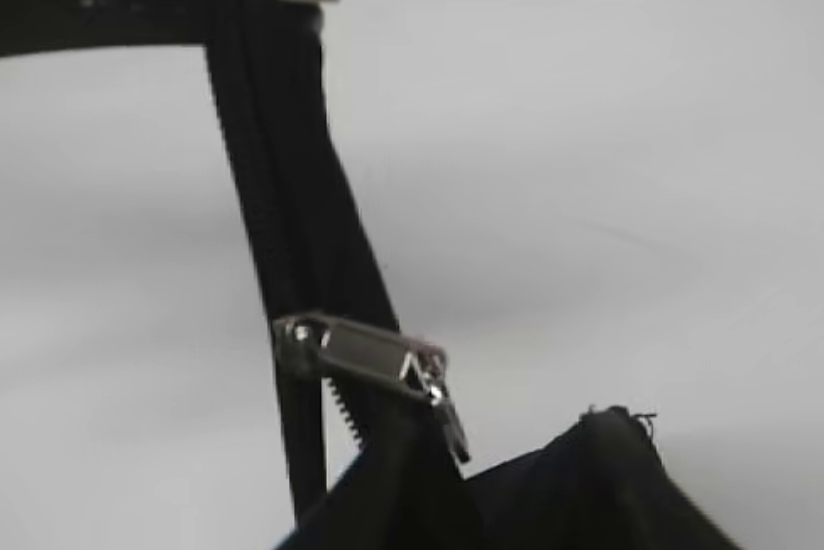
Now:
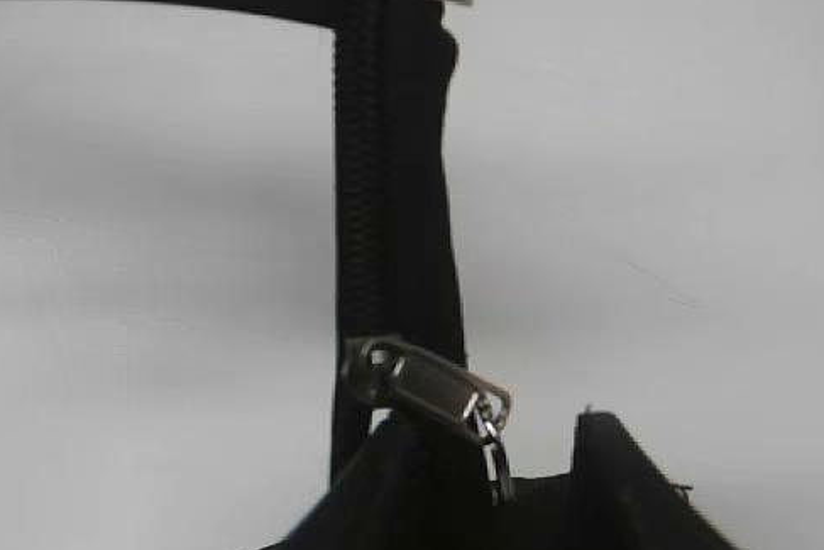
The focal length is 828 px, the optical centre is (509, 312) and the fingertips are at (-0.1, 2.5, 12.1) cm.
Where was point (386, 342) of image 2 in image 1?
[308, 318]
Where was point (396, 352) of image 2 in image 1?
[321, 326]
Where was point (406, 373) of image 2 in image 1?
[334, 343]
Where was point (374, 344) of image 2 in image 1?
[297, 321]
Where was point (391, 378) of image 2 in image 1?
[319, 349]
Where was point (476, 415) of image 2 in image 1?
[418, 375]
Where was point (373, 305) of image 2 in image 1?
[292, 287]
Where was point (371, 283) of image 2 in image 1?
[286, 267]
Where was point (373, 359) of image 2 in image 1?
[297, 335]
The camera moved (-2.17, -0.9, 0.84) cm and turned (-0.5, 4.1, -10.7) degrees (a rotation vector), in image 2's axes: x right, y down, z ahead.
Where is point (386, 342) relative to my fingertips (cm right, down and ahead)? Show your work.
In image 1: (308, 318)
Lens distortion: small
With the camera's turn undone = (308, 318) rotated by (0.5, -4.1, 10.7) degrees = (247, 267)
Disparity in x = 247 − 386 = -139 px
Pixels from centre = 247 − 509 = -262 px
Depth = (focal length × move right − pixels from centre × move ahead) ÷ disparity = (828 × (-2.17) − (-262) × 0.84) ÷ (-139) = (-1796.76 − (-220.08)) ÷ (-139) = -1576.68 ÷ (-139) = 11.3 cm
Right of the camera = (x − centre x) × depth ÷ focal length = (386 − 509) × 11.3 ÷ 828 = -1.7 cm
Down from the camera = (y − centre y) × depth ÷ focal length = (342 − 312) × 11.3 ÷ 828 = 0.4 cm
Offset = (right, down, depth) − fingertips = (-1.7, 0.4, 11.3) − (-0.1, 2.5, 12.1) = (-1.6, -2.1, -0.8) cm
Between the fingers? no
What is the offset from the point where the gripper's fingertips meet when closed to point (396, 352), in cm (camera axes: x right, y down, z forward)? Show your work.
In image 1: (321, 326)
Lens distortion: small
With the camera's turn undone = (321, 326) rotated by (0.5, -4.1, 10.7) degrees = (259, 278)
Disparity in x = 259 − 396 = -137 px
Pixels from centre = 259 − 509 = -250 px
Depth = (focal length × move right − pixels from centre × move ahead) ÷ disparity = (828 × (-2.17) − (-250) × 0.84) ÷ (-137) = (-1796.76 − (-210)) ÷ (-137) = -1586.76 ÷ (-137) = 11.6 cm
Right of the camera = (x − centre x) × depth ÷ focal length = (396 − 509) × 11.6 ÷ 828 = -1.6 cm
Down from the camera = (y − centre y) × depth ÷ focal length = (352 − 312) × 11.6 ÷ 828 = 0.6 cm
Offset = (right, down, depth) − fingertips = (-1.6, 0.6, 11.6) − (-0.1, 2.5, 12.1) = (-1.5, -1.9, -0.5) cm
Between the fingers? no
